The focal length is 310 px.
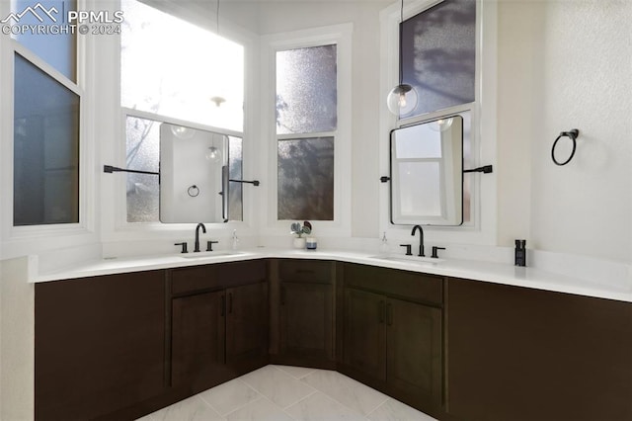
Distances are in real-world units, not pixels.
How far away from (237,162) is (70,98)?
1356mm

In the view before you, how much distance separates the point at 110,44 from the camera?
2.28 meters

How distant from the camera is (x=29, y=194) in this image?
1650mm

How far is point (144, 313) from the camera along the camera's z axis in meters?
1.91

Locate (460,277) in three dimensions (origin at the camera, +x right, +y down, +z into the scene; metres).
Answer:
(0.84, 0.39, 1.79)

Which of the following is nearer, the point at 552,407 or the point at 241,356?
the point at 552,407

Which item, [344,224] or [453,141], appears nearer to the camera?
[453,141]

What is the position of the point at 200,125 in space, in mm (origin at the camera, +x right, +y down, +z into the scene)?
(-1046, -776, 2791)

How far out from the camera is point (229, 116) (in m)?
3.00

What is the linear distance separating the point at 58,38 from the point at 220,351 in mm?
2327

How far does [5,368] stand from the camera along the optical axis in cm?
139

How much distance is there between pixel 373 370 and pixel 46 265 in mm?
2131

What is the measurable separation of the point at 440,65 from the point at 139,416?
323 centimetres

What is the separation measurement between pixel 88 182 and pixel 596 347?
9.97ft

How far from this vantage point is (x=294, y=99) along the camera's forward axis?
123 inches

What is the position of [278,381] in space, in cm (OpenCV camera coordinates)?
(-28, 130, 234)

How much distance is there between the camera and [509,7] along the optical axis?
6.81ft

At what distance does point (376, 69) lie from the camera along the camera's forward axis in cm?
279

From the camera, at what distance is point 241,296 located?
240 cm

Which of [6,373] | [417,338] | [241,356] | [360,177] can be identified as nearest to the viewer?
[6,373]

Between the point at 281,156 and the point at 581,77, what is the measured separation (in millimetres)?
2325

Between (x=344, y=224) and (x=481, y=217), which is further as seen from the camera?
(x=344, y=224)

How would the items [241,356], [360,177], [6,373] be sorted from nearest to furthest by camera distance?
[6,373] < [241,356] < [360,177]
